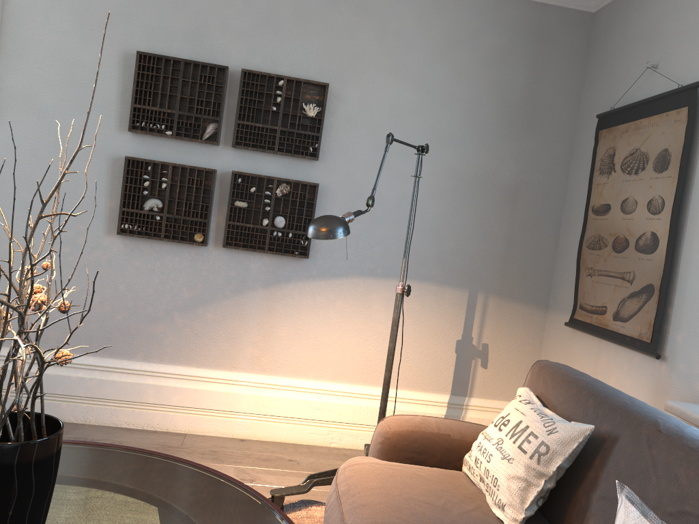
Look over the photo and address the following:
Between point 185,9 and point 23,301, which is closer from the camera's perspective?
point 23,301

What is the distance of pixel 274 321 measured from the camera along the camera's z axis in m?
3.36

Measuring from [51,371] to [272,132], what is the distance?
1734 millimetres

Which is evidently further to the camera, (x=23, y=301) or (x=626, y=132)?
(x=626, y=132)

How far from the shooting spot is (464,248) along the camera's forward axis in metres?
3.47

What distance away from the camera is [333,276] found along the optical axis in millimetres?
3386

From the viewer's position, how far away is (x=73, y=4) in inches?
123

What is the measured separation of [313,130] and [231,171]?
499 millimetres

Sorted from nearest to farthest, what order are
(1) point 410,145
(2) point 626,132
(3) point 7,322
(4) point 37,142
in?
(3) point 7,322 < (1) point 410,145 < (2) point 626,132 < (4) point 37,142

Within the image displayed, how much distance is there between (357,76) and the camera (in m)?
3.33

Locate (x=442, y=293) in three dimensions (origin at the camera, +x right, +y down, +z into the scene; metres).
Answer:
(0.53, 0.20, 3.47)

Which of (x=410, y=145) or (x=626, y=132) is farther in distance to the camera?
(x=626, y=132)

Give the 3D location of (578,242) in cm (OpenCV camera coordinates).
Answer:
(125, -8, 330)

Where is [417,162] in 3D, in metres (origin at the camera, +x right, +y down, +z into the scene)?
(0.29, -0.41, 2.61)

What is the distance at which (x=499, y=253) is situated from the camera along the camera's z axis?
349 cm

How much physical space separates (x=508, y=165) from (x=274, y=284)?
4.91 feet

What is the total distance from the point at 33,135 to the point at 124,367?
1305 mm

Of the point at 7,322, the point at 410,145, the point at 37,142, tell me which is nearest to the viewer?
the point at 7,322

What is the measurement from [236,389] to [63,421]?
914mm

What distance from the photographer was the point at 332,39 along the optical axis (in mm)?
3307

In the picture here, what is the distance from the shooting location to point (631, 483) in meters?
1.59

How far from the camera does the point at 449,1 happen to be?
11.1 ft

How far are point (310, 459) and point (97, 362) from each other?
4.11ft
